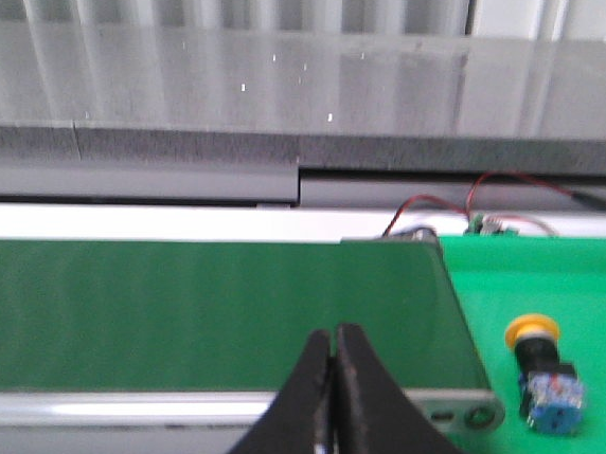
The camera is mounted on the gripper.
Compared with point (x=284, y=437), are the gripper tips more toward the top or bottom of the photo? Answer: top
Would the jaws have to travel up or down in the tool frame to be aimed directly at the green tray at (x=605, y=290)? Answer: down
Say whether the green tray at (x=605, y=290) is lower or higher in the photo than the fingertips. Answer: higher
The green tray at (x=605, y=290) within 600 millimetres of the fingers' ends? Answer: yes
